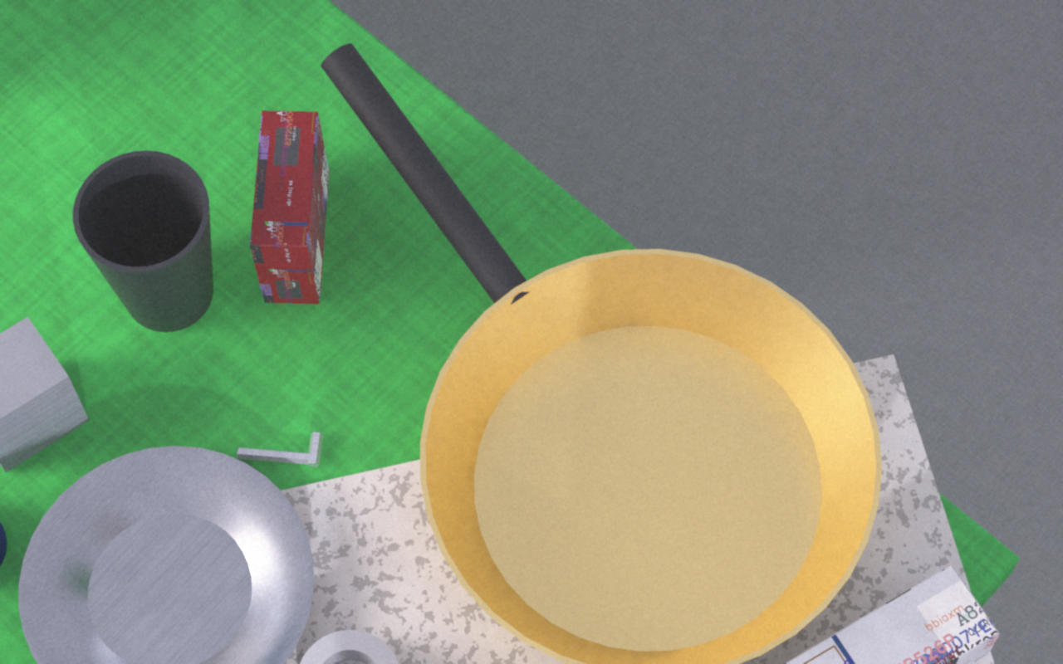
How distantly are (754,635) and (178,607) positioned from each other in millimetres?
300

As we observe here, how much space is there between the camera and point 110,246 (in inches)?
51.73

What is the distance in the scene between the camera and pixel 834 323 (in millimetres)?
2003

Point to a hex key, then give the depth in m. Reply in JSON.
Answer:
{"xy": [285, 455], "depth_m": 1.303}

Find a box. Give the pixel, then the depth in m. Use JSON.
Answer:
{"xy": [290, 207], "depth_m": 1.290}

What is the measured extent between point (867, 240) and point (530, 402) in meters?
0.782

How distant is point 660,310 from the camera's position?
132.6 cm

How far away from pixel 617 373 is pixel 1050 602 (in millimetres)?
709

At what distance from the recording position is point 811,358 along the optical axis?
1.296 m

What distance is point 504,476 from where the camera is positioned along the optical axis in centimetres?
129.7

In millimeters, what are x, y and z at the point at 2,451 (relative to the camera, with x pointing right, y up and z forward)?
(-281, -64, 1285)

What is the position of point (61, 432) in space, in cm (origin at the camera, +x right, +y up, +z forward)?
(-25.4, -5.4, 131.0)

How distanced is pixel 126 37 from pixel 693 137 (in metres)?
0.757

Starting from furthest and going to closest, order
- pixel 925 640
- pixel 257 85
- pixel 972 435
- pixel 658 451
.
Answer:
pixel 972 435, pixel 257 85, pixel 658 451, pixel 925 640

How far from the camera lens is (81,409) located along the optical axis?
130.3 centimetres

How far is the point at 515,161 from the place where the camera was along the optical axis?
4.535ft

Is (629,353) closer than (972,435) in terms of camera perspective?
Yes

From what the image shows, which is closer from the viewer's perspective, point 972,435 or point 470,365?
point 470,365

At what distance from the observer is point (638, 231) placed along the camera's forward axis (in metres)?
2.040
